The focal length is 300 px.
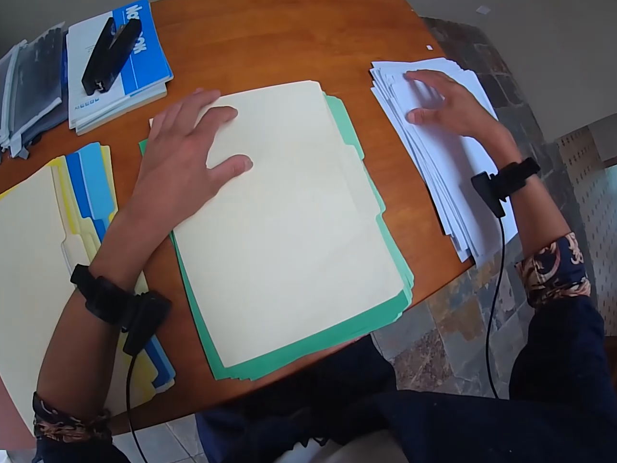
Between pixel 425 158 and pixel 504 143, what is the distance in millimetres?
122

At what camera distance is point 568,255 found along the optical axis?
257 mm

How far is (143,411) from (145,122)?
336 mm

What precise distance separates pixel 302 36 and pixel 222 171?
273 mm

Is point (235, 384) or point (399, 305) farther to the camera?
point (399, 305)

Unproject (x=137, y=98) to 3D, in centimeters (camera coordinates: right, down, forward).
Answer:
(-21.5, -16.2, 29.3)

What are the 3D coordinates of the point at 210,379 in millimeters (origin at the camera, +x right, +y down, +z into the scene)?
(-108, 160, 277)

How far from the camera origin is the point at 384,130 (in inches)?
15.45

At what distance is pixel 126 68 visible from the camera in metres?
0.283

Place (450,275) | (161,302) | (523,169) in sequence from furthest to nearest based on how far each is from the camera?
1. (450,275)
2. (523,169)
3. (161,302)

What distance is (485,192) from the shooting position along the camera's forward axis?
1.180 feet

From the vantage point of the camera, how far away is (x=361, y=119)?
38.5 cm

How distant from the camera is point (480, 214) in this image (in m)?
0.405

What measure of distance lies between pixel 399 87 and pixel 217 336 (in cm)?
42.8

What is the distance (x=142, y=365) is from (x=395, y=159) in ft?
1.347

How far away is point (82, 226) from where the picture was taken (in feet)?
0.859

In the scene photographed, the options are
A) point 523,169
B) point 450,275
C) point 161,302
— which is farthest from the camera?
point 450,275

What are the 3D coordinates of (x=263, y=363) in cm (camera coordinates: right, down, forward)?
(-5.0, 14.1, 29.1)

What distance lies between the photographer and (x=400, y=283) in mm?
337

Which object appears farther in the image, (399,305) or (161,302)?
(399,305)

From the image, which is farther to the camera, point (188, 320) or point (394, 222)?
point (394, 222)

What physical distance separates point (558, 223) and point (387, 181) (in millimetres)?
247

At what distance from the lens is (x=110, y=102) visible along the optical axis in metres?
0.279
